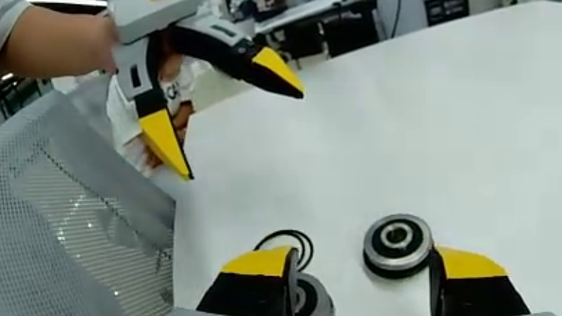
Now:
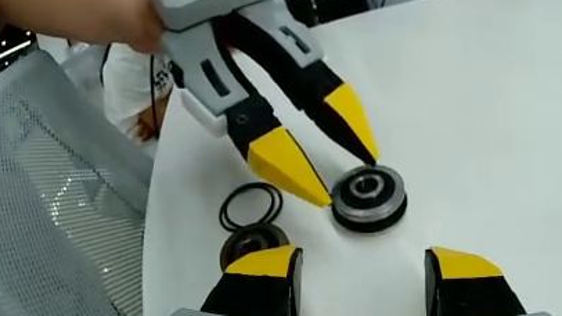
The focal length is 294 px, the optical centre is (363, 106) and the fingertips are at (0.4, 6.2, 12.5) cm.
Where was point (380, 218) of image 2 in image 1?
[409, 266]
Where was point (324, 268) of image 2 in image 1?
[357, 311]
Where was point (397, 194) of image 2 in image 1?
[425, 243]
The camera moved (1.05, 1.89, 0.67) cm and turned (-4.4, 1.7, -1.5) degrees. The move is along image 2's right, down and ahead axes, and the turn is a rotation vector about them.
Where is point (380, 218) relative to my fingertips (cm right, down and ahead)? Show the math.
Same point in image 1: (409, 266)
Lens distortion: too large to triangulate
Depth by eye: about 14.6 cm
Right of the camera: about 0.9 cm
Down from the camera: about 5.9 cm
From the fingertips = (right, down, depth) - fingertips = (0.9, 5.9, 14.6) - (0.4, 6.2, 12.5) = (0.5, -0.3, 2.1) cm
If I closed now, would that point be between the fingertips? no
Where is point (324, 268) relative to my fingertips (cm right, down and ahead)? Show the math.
Same point in image 1: (357, 311)
Lens distortion: too large to triangulate
Depth by eye: about 13.8 cm
Right of the camera: about -2.1 cm
Down from the camera: about 8.6 cm
From the fingertips = (right, down, depth) - fingertips = (-2.1, 8.6, 13.8) - (0.4, 6.2, 12.5) = (-2.5, 2.4, 1.3) cm
If I closed now, would that point be between the fingertips? no
